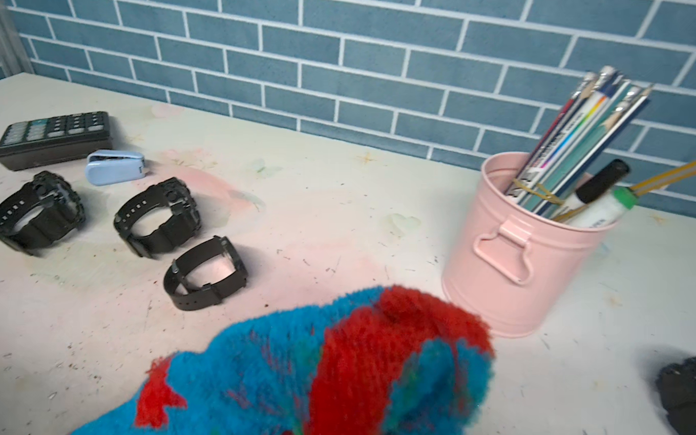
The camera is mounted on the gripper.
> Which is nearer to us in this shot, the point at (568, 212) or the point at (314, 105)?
The point at (568, 212) and the point at (314, 105) differ in depth, and the closer of them is the point at (568, 212).
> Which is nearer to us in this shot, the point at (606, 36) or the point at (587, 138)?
The point at (606, 36) and the point at (587, 138) differ in depth, and the closer of them is the point at (587, 138).
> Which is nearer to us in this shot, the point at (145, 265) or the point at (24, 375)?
The point at (145, 265) and the point at (24, 375) differ in depth, and the closer of them is the point at (24, 375).
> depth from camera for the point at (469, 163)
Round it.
The point at (469, 163) appears at a camera distance of 55cm.
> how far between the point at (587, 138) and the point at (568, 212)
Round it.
As the crow flies, the point at (587, 138) to the point at (568, 212) is 5cm.
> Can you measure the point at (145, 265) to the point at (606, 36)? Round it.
The straight-line distance between the point at (145, 265) and the point at (606, 36) is 56cm.
